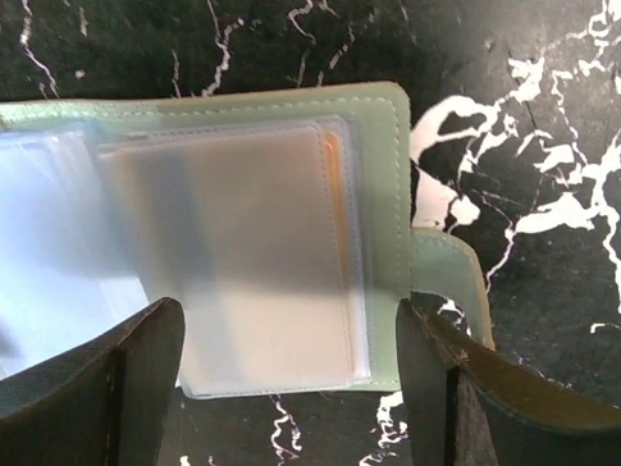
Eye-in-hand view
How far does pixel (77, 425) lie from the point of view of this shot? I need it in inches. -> ~3.2 in.
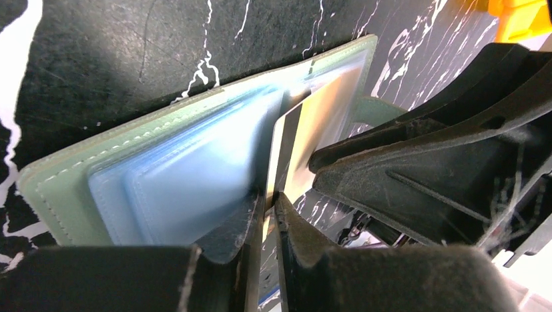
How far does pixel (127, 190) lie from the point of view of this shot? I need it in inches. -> ~3.3 in.
